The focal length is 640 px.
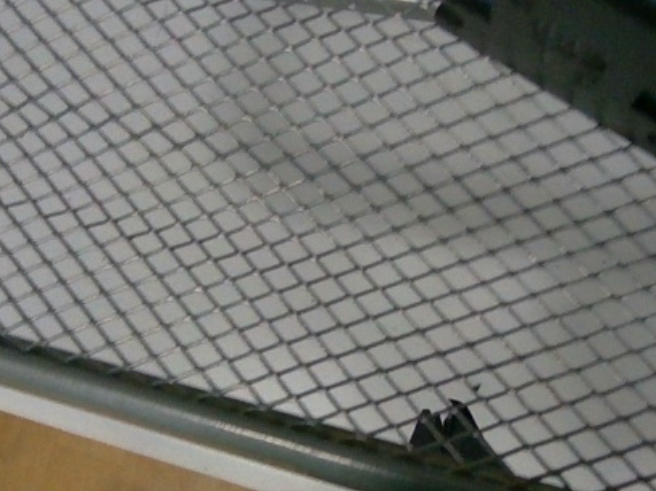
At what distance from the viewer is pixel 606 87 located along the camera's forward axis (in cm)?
7.0

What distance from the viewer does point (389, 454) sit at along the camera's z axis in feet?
0.237

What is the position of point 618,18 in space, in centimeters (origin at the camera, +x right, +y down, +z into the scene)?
(2.8, -2.2, 6.1)

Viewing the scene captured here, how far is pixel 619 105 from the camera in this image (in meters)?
0.071

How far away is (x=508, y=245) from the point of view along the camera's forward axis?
150mm

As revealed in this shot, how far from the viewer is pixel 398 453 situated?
7.3 cm

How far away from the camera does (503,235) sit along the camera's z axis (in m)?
0.152

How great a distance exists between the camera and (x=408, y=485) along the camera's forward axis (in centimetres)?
7.2

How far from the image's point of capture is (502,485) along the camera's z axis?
7.2 cm
